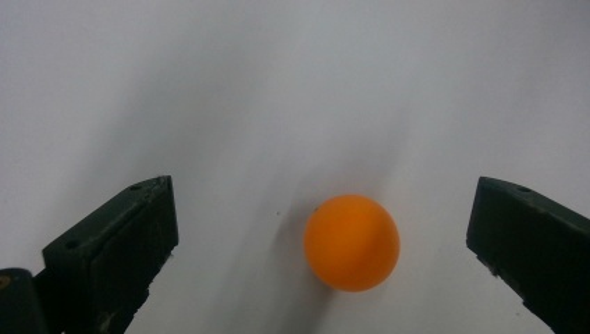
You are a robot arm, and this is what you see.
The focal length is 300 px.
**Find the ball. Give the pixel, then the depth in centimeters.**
351,242, 11.6 cm

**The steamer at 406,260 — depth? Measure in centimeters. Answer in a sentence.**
I don't see the steamer anywhere in the frame.

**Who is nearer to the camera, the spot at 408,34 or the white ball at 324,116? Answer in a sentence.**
This image doesn't seem to have a white ball in it.

